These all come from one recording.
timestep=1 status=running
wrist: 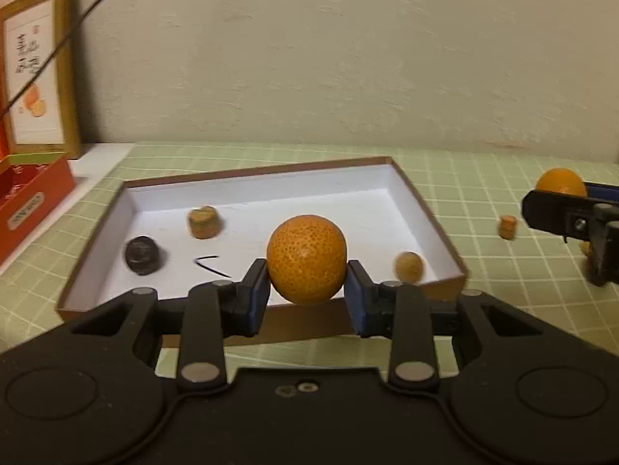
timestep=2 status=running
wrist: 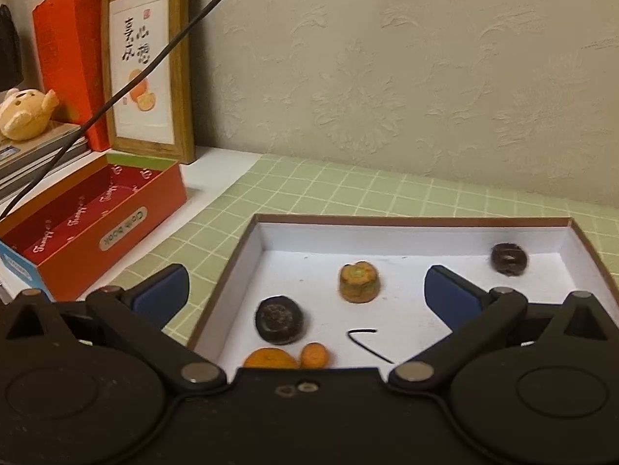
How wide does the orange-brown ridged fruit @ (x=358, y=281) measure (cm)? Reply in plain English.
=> The orange-brown ridged fruit @ (x=358, y=281) has a width of 3.6 centimeters.
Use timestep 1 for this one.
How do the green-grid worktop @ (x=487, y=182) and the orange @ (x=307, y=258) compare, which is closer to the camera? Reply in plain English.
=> The nearer to the camera, of the green-grid worktop @ (x=487, y=182) and the orange @ (x=307, y=258), is the orange.
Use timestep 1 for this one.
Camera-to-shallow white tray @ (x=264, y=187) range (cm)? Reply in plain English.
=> The shallow white tray @ (x=264, y=187) appears at a camera distance of 42.7 centimeters.
